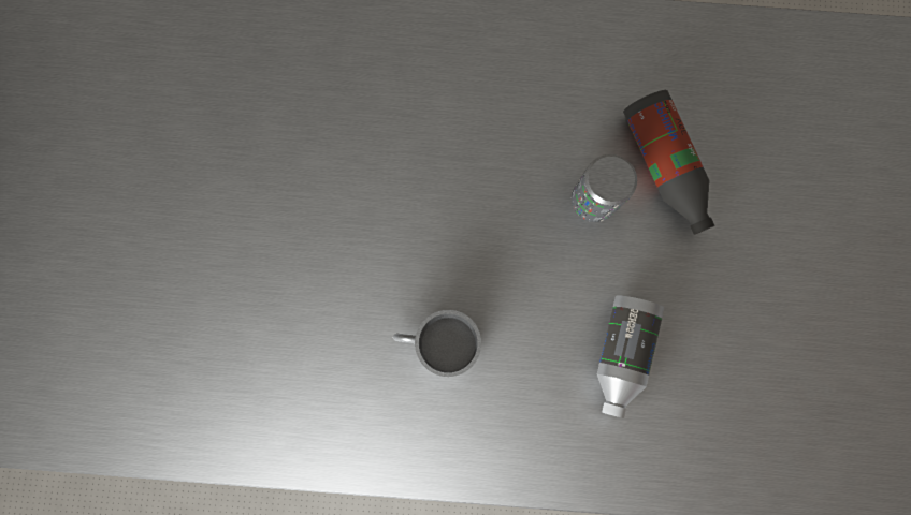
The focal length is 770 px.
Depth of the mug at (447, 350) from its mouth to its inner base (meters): 0.077 m
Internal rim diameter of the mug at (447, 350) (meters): 0.075 m
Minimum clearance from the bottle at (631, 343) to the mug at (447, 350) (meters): 0.159 m
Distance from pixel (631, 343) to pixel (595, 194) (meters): 0.199 m
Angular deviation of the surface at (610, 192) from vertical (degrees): 90 deg
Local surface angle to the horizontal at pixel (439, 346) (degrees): 0 deg
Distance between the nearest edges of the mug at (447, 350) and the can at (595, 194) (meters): 0.213 m
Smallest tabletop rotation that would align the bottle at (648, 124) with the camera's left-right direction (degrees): 68 deg
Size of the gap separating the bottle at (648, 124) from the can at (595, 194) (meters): 0.047 m
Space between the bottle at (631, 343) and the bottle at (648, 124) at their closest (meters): 0.110 m
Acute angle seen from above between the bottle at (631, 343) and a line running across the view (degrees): 75 deg
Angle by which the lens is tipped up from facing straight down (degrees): 8 deg
